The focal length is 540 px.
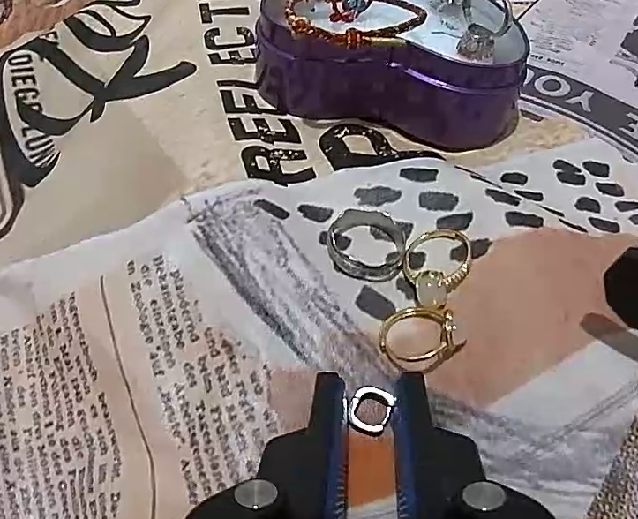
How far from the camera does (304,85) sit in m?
0.186

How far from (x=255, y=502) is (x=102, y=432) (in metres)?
0.062

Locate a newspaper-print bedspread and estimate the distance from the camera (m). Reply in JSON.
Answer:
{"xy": [18, 322], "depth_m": 0.145}

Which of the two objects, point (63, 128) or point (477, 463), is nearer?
point (477, 463)

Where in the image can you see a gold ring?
(421, 337)

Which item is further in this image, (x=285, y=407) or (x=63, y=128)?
(x=63, y=128)

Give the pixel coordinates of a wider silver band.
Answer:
(364, 244)

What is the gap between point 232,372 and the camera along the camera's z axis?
124mm

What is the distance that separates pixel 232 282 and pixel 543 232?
0.289ft

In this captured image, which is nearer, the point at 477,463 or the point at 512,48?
the point at 477,463

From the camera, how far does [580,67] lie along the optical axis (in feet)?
0.717

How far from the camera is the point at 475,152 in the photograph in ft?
0.624

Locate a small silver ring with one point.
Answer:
(371, 413)

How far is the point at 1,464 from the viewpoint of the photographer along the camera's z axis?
0.121 m

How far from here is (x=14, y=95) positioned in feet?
0.719

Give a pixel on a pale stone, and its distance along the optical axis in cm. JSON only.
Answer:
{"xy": [440, 265], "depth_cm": 14.5}

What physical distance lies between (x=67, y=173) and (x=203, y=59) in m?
0.075

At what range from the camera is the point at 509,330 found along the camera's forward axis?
128 millimetres

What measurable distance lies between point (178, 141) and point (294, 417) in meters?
0.104

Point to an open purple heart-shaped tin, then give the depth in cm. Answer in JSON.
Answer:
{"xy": [397, 93], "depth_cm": 18.1}

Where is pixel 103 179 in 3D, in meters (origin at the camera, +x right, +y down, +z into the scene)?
(-0.075, -0.027, 0.176)

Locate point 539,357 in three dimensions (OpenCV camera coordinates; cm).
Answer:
(5.2, 2.4, 12.1)

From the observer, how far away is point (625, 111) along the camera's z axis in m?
0.199
